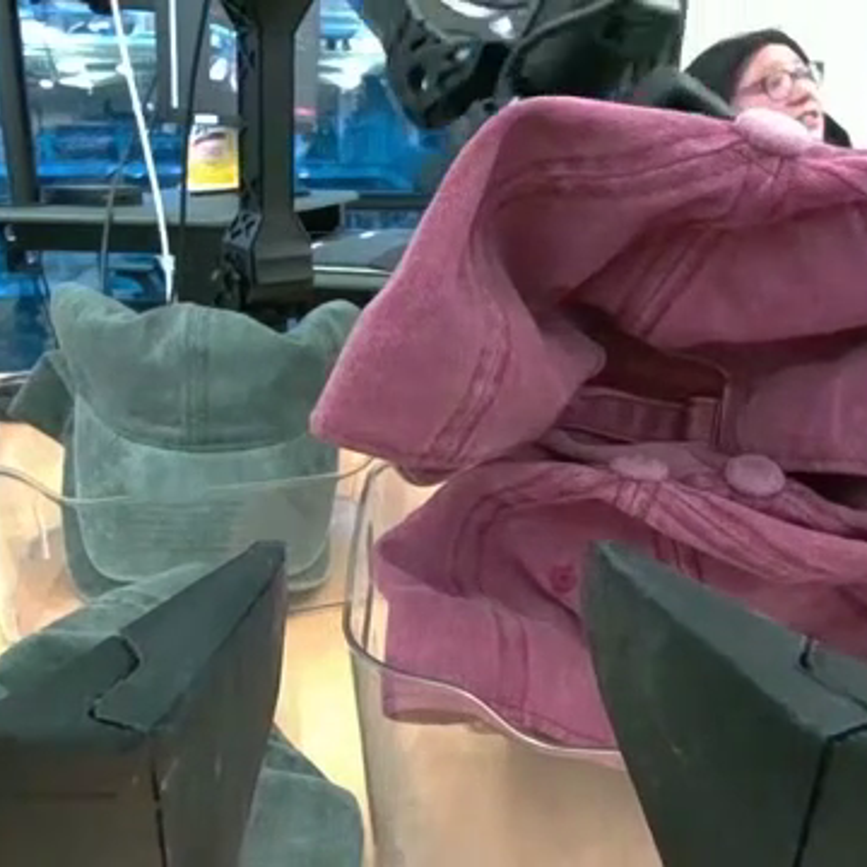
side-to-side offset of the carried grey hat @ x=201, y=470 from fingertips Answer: I'd say 10.4 cm to the left.
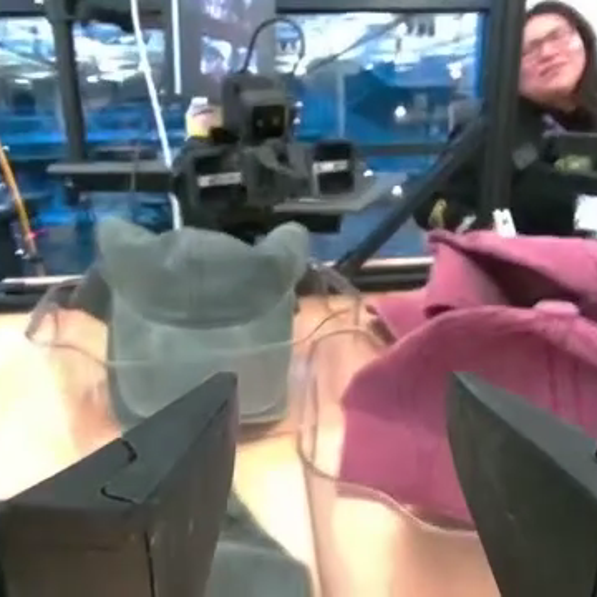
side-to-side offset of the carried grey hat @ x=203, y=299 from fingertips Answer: I'd say 8.8 cm to the left.
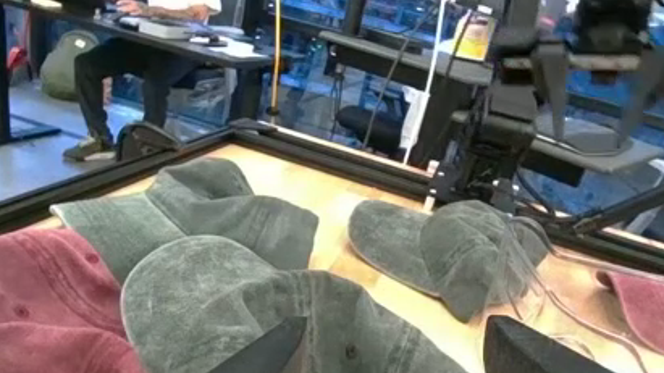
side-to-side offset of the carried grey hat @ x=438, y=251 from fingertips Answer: I'd say 8.5 cm to the right.
